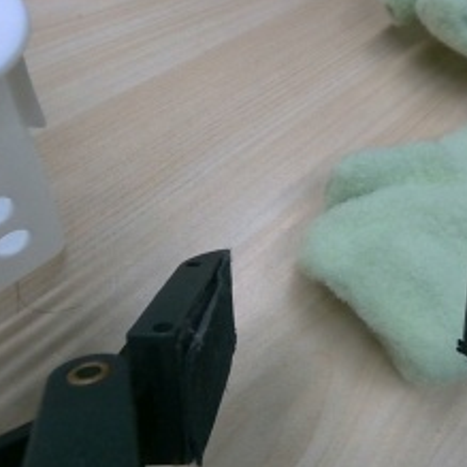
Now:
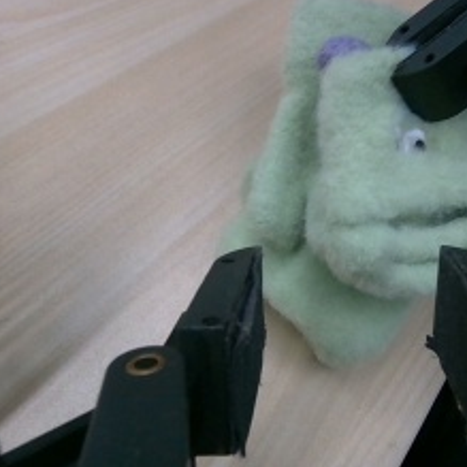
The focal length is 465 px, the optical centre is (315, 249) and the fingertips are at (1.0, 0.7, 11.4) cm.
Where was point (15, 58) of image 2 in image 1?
[94, 33]
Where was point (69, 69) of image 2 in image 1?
[146, 48]
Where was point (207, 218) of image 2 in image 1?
[285, 214]
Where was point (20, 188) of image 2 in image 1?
[94, 169]
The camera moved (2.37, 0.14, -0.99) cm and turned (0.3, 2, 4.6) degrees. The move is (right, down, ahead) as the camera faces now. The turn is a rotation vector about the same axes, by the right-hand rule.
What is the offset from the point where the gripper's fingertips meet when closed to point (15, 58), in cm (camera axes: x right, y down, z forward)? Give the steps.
Same point in image 1: (94, 33)
Lens distortion: small
Corrected for the turn = (94, 33) rotated by (-0.3, -2, -4.6) degrees = (57, 51)
Shift in x = 57 - 15 = 42 px
Pixels from centre = 57 - 315 = -258 px
Depth = (focal length * move right - pixels from centre * move ahead) / shift = (465 * 2.37 - (-258) * (-0.99)) / 42 = (1102.05 - 255.42) / 42 = 846.63 / 42 = 20.2 cm
Right of the camera ~ -13.2 cm
Down from the camera ~ -8.4 cm
Offset = (right, down, depth) - fingertips = (-13.2, -8.4, 20.2) - (1.0, 0.7, 11.4) = (-14.2, -9.1, 8.8) cm
Would the fingertips close on that exact spot? no
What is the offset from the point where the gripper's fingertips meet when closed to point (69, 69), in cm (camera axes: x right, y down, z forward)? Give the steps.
Same point in image 1: (146, 48)
Lens distortion: small
Corrected for the turn = (146, 48) rotated by (-0.3, -2, -4.6) degrees = (112, 63)
Shift in x = 112 - 69 = 43 px
Pixels from centre = 112 - 315 = -203 px
Depth = (focal length * move right - pixels from centre * move ahead) / shift = (465 * 2.37 - (-203) * (-0.99)) / 43 = (1102.05 - 200.97) / 43 = 901.08 / 43 = 21.0 cm
Right of the camera ~ -11.3 cm
Down from the camera ~ -8.2 cm
Offset = (right, down, depth) - fingertips = (-11.3, -8.2, 21.0) - (1.0, 0.7, 11.4) = (-12.3, -8.9, 9.6) cm
Would the fingertips close on that exact spot? no
